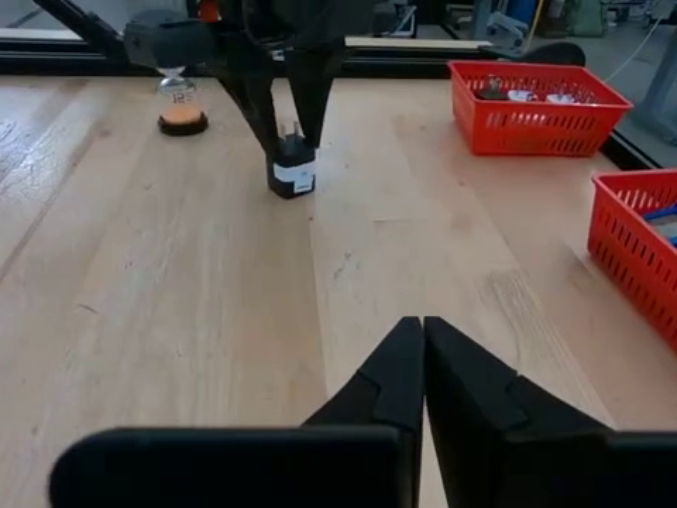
the plug block at (292, 175) distance to camera: 360 mm
true distance the spot at (61, 237) to the plug block at (292, 175): 164 mm
d_depth(the spot at (476, 243), the spot at (116, 301)): 49 mm
